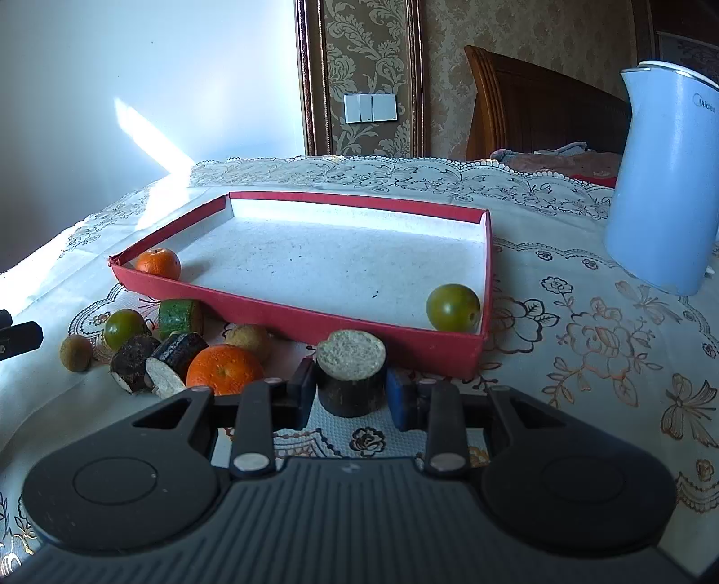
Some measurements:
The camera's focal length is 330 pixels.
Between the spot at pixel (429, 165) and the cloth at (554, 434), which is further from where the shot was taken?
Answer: The spot at pixel (429, 165) is further.
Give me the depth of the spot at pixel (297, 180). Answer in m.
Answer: Approximately 0.551 m.
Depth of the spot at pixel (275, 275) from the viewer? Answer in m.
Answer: About 0.286 m.
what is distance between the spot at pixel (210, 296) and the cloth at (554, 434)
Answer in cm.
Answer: I get 20.9 cm.
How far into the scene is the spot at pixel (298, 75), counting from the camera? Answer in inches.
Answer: It's roughly 32.3 in from the lens.
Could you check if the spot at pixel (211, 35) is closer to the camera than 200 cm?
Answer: Yes
